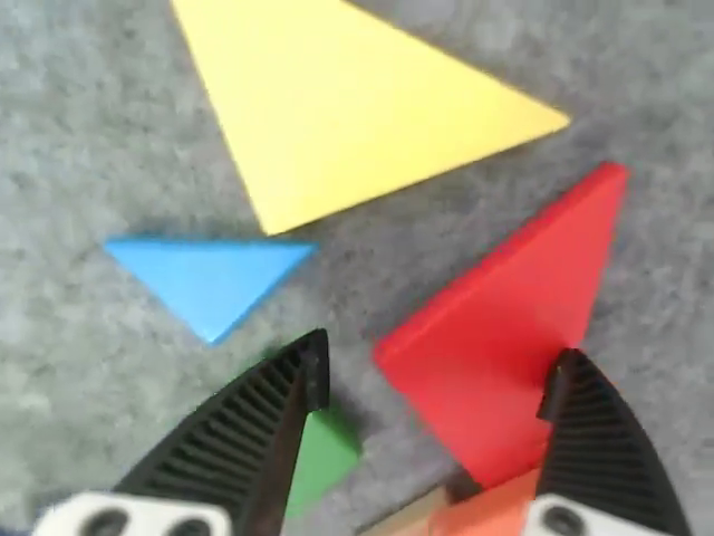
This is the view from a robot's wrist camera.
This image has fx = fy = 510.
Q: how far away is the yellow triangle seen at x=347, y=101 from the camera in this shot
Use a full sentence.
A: The camera is separated from the yellow triangle seen at x=347, y=101 by 106mm.
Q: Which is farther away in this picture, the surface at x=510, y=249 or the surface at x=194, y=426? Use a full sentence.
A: Measured from the camera, the farther of the surface at x=510, y=249 and the surface at x=194, y=426 is the surface at x=510, y=249.
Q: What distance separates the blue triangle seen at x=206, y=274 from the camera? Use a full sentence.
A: The depth of the blue triangle seen at x=206, y=274 is 113mm.
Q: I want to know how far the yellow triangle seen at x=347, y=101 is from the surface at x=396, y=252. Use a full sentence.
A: The distance from the yellow triangle seen at x=347, y=101 to the surface at x=396, y=252 is 36mm.
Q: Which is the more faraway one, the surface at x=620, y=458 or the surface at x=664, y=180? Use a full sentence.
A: In this photo, of the surface at x=620, y=458 and the surface at x=664, y=180, the more distant one is the surface at x=664, y=180.
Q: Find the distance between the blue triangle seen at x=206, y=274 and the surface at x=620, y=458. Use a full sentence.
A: Between the blue triangle seen at x=206, y=274 and the surface at x=620, y=458, the distance is 88mm.
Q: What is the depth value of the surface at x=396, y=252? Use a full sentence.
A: The distance between the lens and the surface at x=396, y=252 is 120mm.
